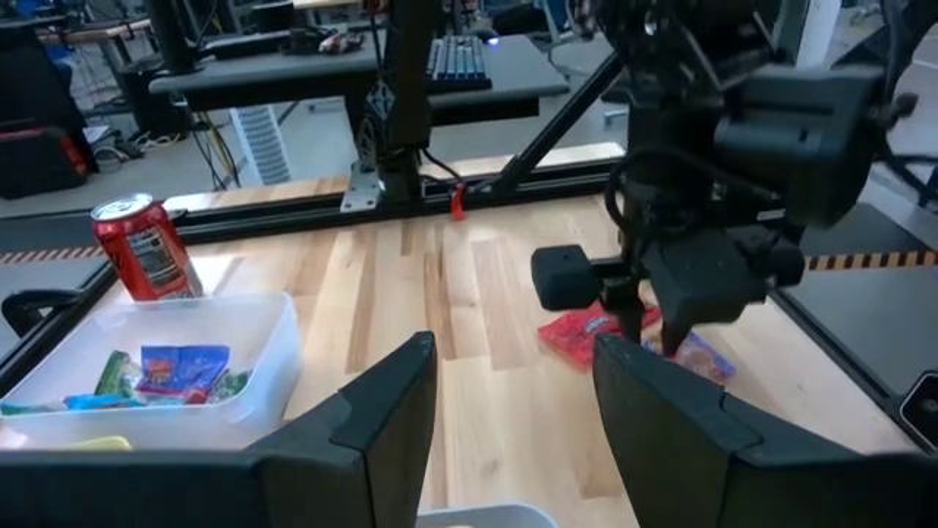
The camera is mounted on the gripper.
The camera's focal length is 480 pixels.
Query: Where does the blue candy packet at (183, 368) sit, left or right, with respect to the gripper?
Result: For the blue candy packet at (183, 368), it's left.
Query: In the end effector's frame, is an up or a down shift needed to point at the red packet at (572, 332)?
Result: Shift down.
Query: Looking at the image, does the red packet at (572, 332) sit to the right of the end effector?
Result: Yes
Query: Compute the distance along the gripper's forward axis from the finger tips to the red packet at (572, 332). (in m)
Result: Around 0.292 m to go.
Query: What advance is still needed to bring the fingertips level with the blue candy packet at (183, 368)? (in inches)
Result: 10.0 in.
